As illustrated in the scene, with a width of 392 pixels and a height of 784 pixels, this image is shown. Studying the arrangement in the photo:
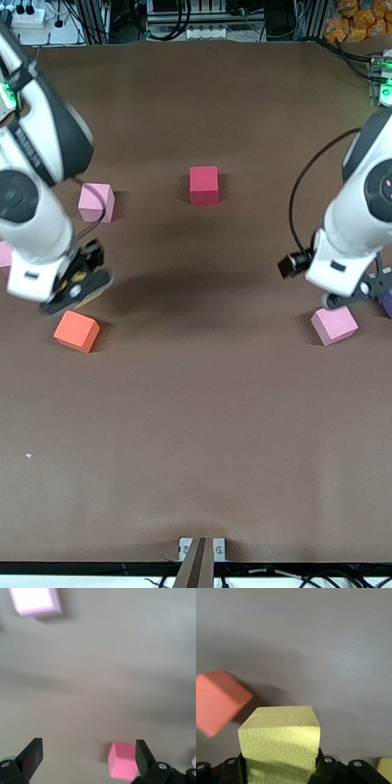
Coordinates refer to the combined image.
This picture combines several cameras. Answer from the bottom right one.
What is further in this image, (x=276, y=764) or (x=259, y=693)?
(x=259, y=693)

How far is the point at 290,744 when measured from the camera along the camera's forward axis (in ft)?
0.393

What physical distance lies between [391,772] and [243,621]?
0.318 meters

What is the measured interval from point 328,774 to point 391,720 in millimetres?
211

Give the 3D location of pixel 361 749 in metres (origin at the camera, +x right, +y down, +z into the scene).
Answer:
(0.113, 0.107, 0.263)

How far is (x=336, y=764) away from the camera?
4.25 inches

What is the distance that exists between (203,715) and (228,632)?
0.124 meters

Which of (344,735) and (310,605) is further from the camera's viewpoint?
(344,735)

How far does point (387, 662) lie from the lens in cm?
23.7

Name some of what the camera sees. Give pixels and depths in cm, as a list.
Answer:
- yellow cube [280,741]: 11.9 cm

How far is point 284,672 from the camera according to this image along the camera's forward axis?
0.797 feet

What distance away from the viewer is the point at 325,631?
0.231 metres

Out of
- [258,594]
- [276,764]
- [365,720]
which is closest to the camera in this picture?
[276,764]

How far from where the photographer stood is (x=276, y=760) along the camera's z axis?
0.402 ft

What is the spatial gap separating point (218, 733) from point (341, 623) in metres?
0.261

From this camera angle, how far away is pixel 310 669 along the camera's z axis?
0.791 feet

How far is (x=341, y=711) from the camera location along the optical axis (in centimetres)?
25.2

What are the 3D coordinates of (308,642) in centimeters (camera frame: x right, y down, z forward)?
(2.1, -6.4, 23.4)
